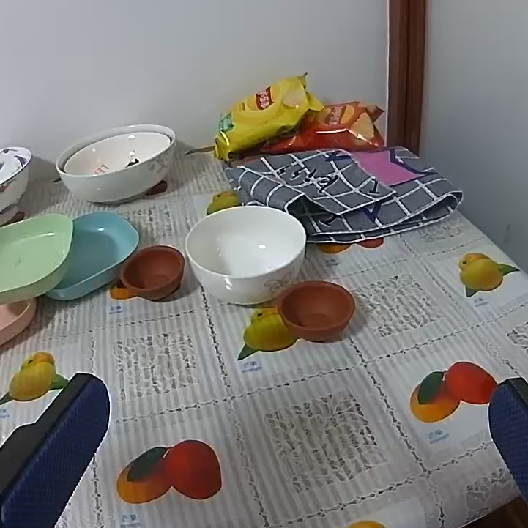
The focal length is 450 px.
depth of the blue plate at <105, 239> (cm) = 55.2
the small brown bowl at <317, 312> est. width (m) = 0.071
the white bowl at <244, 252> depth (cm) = 50.0
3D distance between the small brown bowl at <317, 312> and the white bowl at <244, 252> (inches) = 4.6
